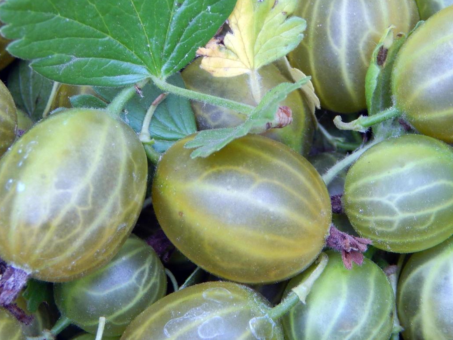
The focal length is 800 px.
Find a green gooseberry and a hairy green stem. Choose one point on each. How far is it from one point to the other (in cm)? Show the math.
Green gooseberry: at (243, 208), depth ≈ 9.1 cm
Hairy green stem: at (203, 97), depth ≈ 9.9 cm
Difference across the image ≈ 1.4 cm
Depth difference = 9.9 - 9.1 = 0.8 cm
Distance = sqrt(difference across the image^2 + depth difference^2) = sqrt(1.4^2 + 0.8^2) = 1.6 cm
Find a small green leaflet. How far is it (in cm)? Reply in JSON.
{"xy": [250, 124], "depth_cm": 8.9}
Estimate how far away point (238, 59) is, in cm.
10.2
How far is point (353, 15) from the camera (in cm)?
10.9
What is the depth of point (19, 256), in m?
0.09
